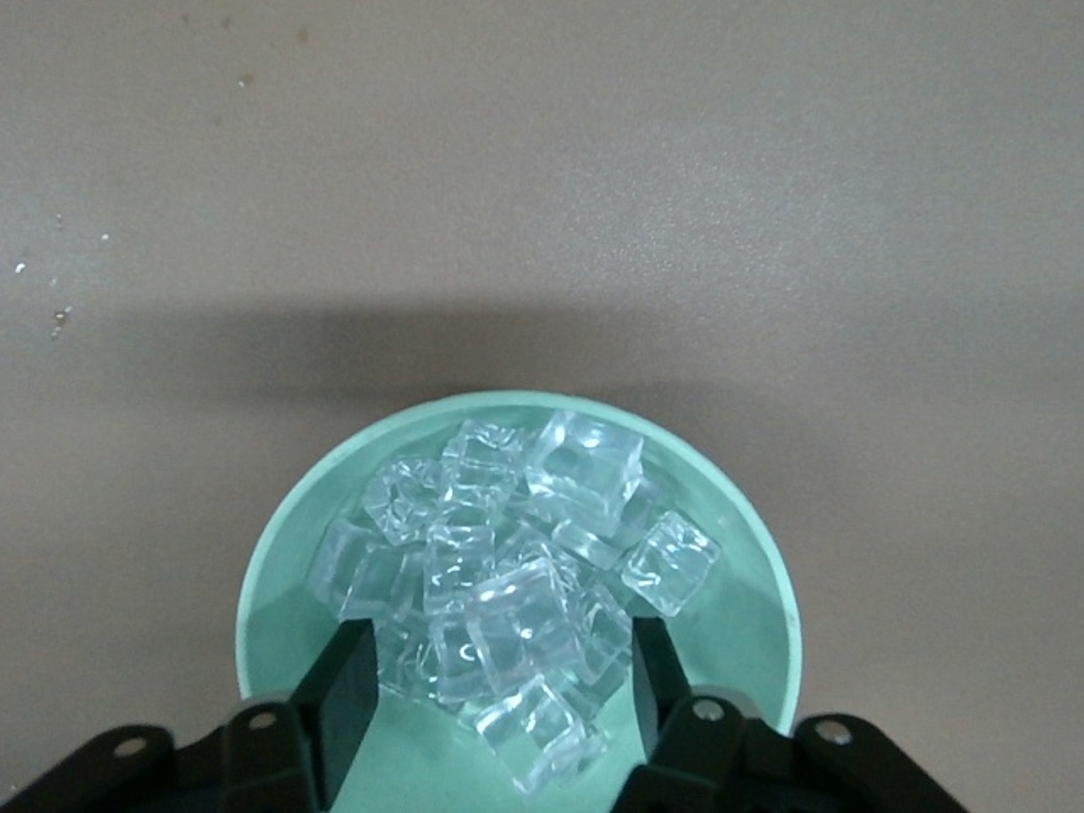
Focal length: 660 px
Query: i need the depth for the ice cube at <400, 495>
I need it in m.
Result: 0.18
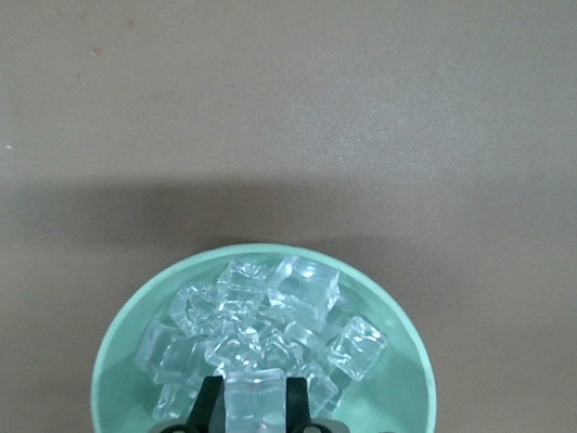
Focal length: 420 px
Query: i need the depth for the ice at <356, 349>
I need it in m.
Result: 0.19
